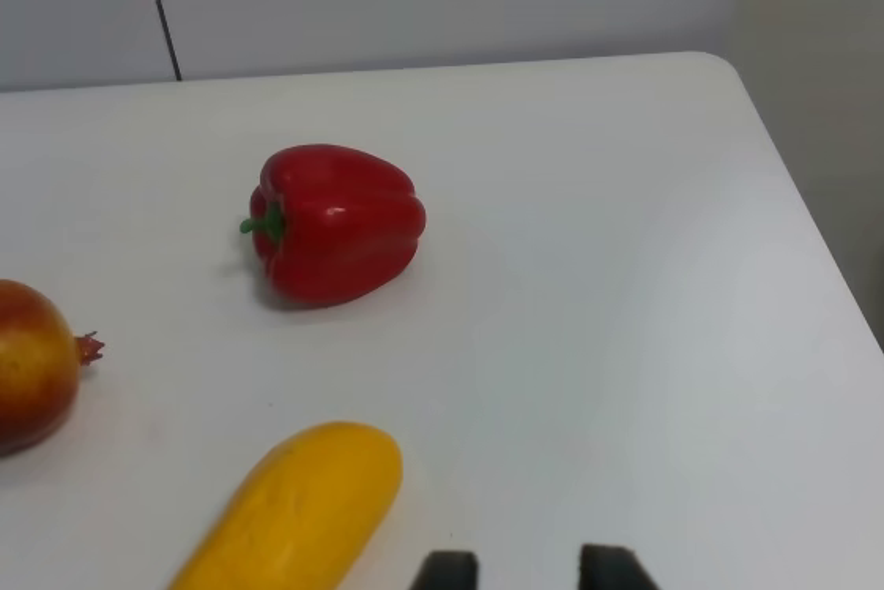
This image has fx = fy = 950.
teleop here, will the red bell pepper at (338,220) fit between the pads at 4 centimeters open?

No

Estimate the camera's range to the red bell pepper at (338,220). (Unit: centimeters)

48.5 centimeters

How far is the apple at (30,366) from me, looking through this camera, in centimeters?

42.9 centimeters

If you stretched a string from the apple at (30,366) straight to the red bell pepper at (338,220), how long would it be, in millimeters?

158 millimeters

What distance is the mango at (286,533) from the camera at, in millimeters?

384 millimeters

